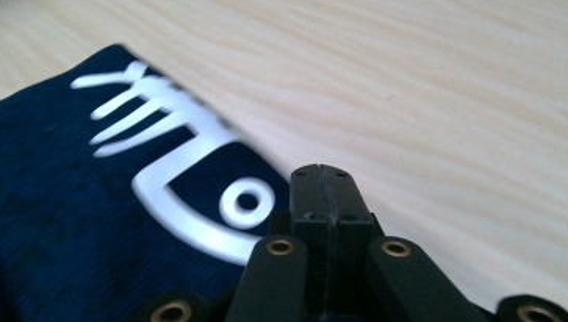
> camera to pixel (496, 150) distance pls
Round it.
That's 17 centimetres.
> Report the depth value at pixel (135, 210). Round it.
16 centimetres or so.
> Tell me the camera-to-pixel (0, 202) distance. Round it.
The depth is 17 centimetres.
